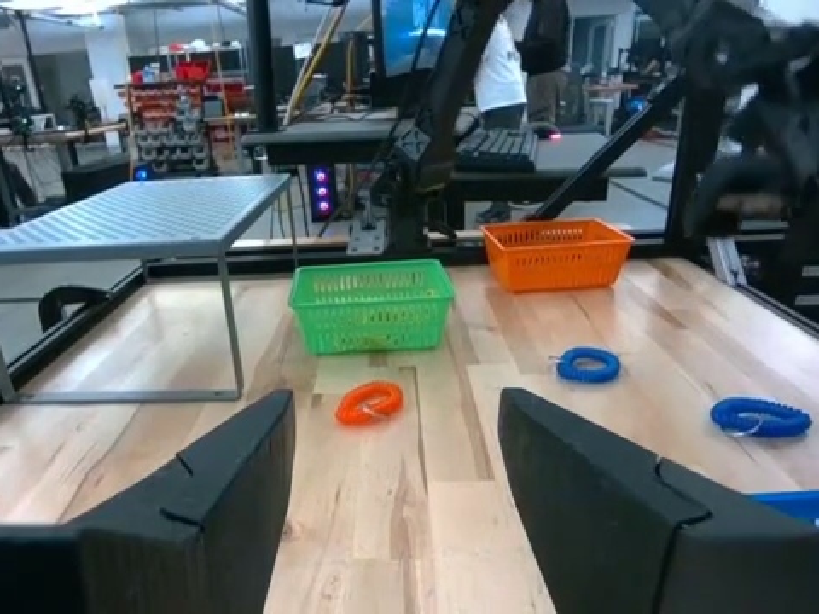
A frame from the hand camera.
[request] Distance from the end of the fingers to the grey perforated stand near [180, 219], please.
[reply] Right now, the grey perforated stand is 16.3 in from the gripper tips.
